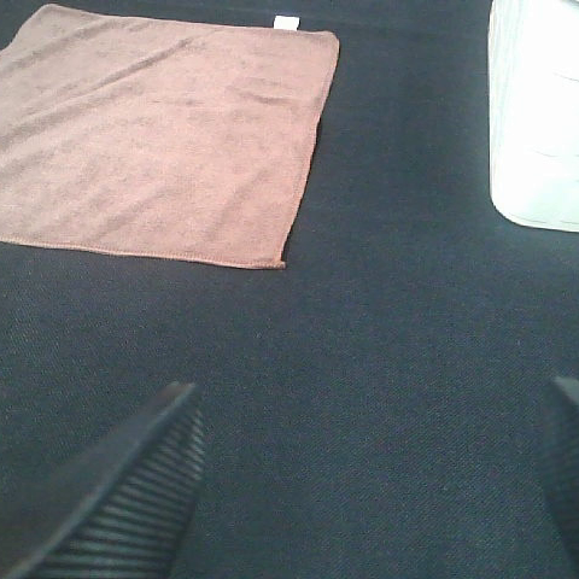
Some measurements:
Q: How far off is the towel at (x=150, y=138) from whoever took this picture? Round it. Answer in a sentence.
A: Measured from the camera, the towel at (x=150, y=138) is 18 inches away.
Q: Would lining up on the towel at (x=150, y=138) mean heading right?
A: No
